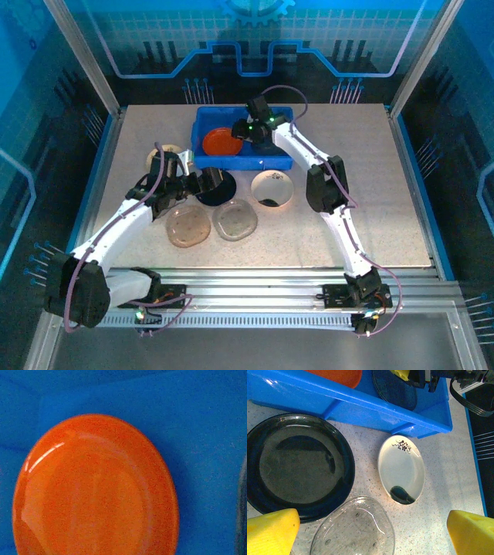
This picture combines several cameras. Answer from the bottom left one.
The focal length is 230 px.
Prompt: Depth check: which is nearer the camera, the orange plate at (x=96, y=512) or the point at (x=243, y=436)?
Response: the point at (x=243, y=436)

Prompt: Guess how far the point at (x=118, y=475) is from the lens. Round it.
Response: about 17 centimetres

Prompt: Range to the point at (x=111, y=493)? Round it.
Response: about 18 centimetres

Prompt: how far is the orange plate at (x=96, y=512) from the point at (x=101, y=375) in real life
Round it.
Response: about 10 centimetres

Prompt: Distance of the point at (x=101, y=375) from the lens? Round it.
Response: about 18 centimetres

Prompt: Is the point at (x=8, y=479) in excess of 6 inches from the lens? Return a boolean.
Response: true

